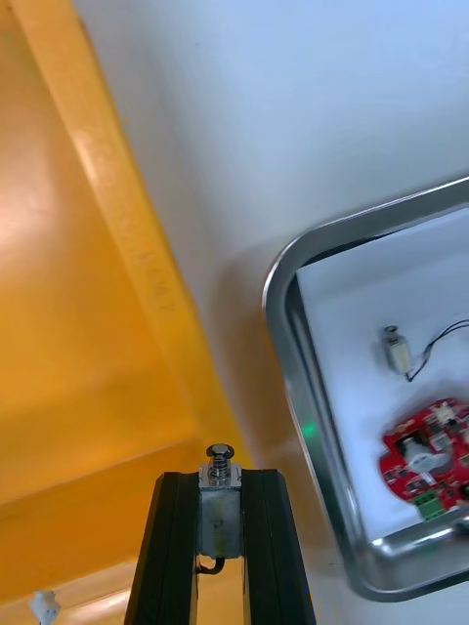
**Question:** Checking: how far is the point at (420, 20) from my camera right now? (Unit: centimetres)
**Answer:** I'd say 17.9cm.

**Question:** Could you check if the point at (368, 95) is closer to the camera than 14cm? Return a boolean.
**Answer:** False

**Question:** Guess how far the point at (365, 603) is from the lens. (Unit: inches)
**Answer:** 11.6in.

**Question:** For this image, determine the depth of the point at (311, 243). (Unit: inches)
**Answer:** 6.9in.

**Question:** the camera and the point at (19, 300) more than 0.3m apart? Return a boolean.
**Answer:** False

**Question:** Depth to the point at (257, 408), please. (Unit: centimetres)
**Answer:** 23.3cm from the camera.

